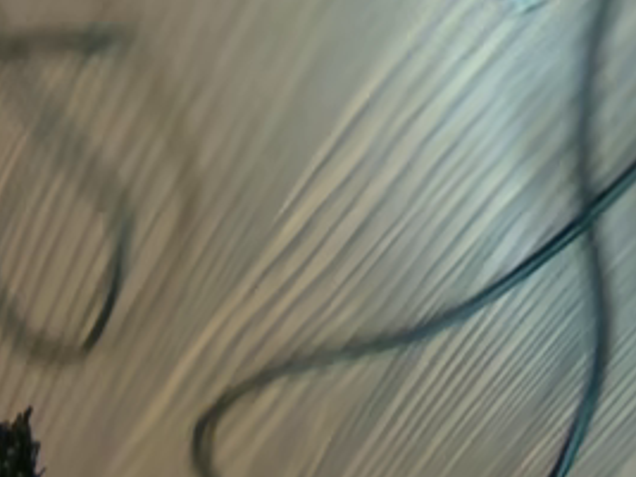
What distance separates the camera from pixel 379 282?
309 mm

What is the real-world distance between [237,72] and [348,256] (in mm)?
87

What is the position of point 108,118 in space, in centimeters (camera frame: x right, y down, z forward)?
(-9.1, -5.3, 34.6)

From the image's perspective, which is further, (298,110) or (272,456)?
(272,456)

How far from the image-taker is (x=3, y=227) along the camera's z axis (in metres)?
0.385

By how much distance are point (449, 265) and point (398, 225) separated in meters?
0.025

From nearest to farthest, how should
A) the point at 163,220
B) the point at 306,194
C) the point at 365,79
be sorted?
the point at 365,79 < the point at 306,194 < the point at 163,220

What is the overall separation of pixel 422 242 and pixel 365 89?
0.063 metres

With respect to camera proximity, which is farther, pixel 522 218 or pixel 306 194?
pixel 306 194

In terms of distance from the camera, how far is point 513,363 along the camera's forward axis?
0.294m

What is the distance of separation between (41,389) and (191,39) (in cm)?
19.0

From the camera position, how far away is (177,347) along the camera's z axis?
0.357 metres

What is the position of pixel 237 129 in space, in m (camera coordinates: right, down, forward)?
(-0.033, -0.045, 0.321)

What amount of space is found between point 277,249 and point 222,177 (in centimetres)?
3.8

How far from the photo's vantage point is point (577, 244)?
0.274 m

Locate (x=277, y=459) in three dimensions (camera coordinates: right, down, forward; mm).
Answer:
(-16, 95, 348)

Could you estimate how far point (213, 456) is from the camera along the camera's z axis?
1.186 ft

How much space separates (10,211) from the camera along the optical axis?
1.248 ft

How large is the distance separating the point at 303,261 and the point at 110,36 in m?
0.128

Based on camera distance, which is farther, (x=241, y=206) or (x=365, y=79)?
(x=241, y=206)

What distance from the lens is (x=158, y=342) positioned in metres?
0.361

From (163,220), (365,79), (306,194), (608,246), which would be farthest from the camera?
(163,220)

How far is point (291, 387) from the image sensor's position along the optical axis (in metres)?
0.337
